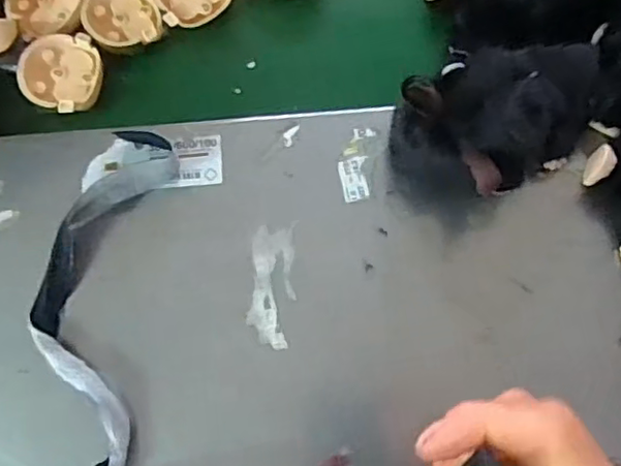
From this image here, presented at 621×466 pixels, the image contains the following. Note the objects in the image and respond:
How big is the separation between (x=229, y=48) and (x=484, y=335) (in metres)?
0.246

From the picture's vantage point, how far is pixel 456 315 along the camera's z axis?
0.342 m

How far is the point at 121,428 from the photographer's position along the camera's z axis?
320 millimetres

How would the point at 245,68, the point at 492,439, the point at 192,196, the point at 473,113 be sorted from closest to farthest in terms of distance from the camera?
1. the point at 492,439
2. the point at 473,113
3. the point at 192,196
4. the point at 245,68

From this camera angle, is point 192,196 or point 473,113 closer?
point 473,113

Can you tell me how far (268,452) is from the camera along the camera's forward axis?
12.83 inches

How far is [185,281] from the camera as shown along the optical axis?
351 mm

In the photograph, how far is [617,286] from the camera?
342 mm

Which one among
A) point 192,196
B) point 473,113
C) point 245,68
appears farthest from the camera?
point 245,68

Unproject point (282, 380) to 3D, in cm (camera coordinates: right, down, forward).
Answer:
(-1.4, 7.7, 33.5)

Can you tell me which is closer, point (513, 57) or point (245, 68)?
point (513, 57)

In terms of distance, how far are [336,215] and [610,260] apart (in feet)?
0.511

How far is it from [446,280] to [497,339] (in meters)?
0.041

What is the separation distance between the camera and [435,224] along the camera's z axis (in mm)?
355

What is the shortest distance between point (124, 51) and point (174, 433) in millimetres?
240

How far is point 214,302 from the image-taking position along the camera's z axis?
34.8cm

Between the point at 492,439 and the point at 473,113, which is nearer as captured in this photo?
the point at 492,439

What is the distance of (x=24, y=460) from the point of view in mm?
328

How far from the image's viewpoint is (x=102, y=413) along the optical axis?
31.3cm

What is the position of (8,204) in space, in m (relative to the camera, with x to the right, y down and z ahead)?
(-0.170, -0.017, 0.369)

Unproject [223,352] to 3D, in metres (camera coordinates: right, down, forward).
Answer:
(-0.045, 0.063, 0.339)

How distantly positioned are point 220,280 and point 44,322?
0.302 feet

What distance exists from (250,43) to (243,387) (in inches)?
8.92
